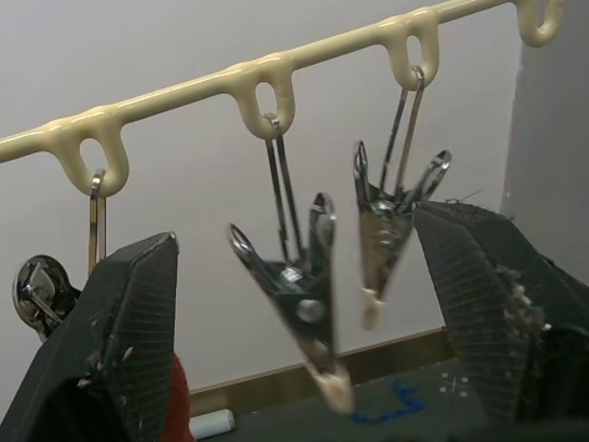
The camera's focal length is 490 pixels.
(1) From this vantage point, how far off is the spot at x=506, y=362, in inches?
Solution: 2.9 inches
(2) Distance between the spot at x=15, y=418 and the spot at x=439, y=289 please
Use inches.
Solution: 3.1 inches
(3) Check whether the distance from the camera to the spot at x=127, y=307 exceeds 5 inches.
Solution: nope
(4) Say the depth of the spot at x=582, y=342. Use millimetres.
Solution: 65 millimetres
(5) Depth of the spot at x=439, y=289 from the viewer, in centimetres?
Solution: 10.3 centimetres
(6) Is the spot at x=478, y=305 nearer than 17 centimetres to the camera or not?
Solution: yep
